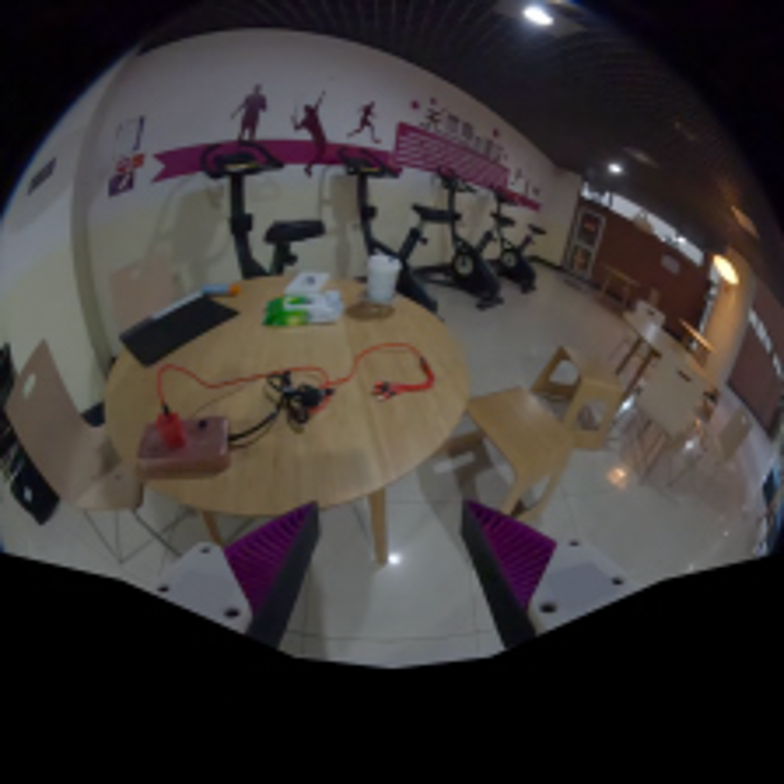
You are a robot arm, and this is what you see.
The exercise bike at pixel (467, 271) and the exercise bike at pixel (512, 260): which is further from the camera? Of the pair the exercise bike at pixel (467, 271) and the exercise bike at pixel (512, 260), the one farther out is the exercise bike at pixel (512, 260).
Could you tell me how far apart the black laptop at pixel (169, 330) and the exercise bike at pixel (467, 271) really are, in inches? Between the black laptop at pixel (169, 330) and the exercise bike at pixel (467, 271), the distance is 126.5 inches.
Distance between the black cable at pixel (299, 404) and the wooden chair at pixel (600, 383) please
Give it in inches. The actual distance between the black cable at pixel (299, 404) and the wooden chair at pixel (600, 383) is close to 62.7 inches.
